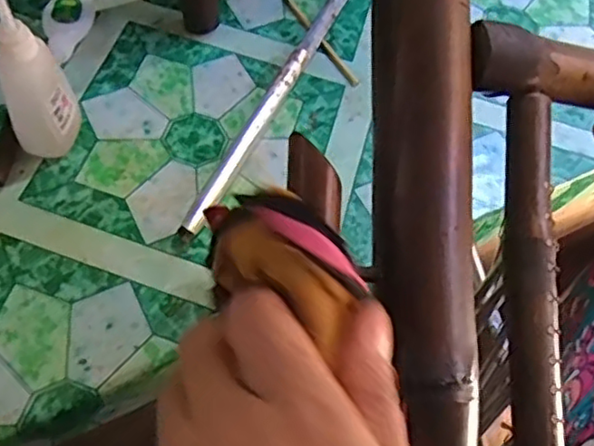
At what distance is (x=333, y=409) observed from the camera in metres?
0.18

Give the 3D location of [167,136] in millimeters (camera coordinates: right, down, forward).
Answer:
(-81, -54, 406)

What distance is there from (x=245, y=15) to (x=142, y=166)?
148 mm

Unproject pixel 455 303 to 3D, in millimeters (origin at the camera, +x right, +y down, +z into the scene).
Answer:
(57, 29, 234)

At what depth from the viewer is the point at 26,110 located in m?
0.36

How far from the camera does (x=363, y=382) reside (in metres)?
0.20

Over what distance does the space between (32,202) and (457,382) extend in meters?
0.27

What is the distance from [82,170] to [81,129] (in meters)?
0.03

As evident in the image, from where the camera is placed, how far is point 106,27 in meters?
0.45

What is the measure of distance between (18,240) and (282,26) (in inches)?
9.18

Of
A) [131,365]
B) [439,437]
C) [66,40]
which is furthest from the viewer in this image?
[66,40]

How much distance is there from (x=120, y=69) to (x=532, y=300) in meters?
0.31

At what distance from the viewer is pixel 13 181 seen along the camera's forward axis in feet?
1.25

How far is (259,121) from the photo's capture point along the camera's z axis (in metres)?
0.40

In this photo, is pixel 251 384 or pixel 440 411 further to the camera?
pixel 440 411

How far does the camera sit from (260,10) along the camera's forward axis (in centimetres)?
47.3

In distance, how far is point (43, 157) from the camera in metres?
0.39

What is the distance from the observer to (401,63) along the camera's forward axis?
0.809 ft

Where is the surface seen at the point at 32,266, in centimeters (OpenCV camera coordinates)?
(-14.3, 2.3, 35.0)

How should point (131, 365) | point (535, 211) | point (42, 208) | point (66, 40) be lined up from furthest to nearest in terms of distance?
point (66, 40)
point (42, 208)
point (131, 365)
point (535, 211)

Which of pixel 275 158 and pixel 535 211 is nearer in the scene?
pixel 535 211

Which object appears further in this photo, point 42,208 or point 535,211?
point 42,208

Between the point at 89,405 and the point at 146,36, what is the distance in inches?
10.06
